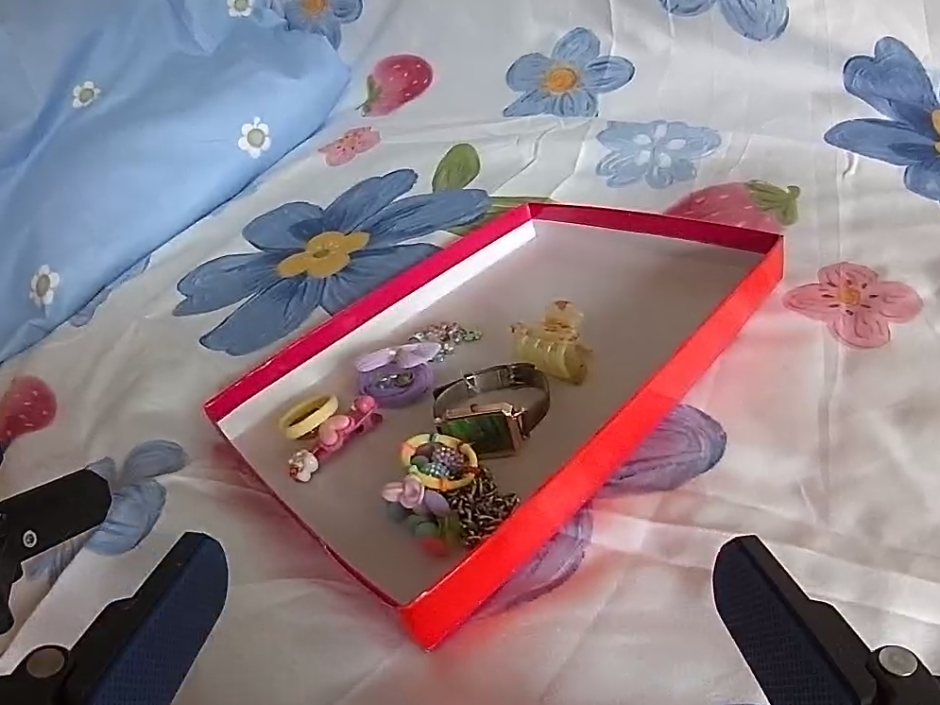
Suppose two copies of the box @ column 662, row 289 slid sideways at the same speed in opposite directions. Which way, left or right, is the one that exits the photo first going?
Right.
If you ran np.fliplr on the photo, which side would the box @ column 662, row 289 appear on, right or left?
Left.
